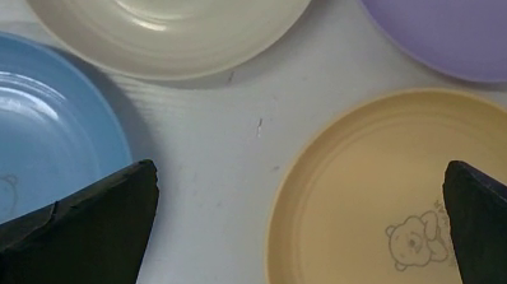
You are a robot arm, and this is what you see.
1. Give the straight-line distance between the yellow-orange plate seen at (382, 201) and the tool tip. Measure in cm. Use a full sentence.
The distance separating the yellow-orange plate from the fingertips is 18.3 cm.
